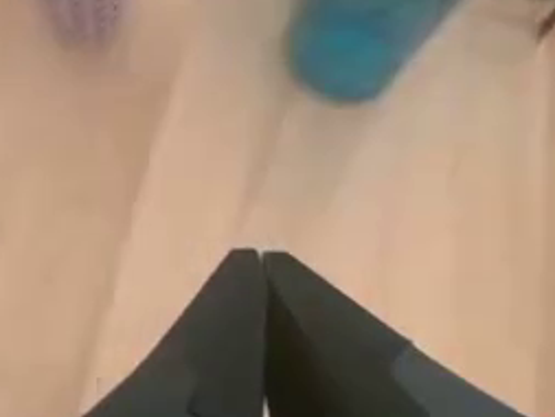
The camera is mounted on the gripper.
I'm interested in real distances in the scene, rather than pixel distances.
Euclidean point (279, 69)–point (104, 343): 0.253 meters
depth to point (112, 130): 0.521 meters
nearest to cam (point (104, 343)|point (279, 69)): point (104, 343)
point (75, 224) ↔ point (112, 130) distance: 0.079 meters
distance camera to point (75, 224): 0.489 meters
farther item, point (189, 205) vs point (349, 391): point (189, 205)
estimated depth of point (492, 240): 0.545 meters
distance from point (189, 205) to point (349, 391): 0.449 meters
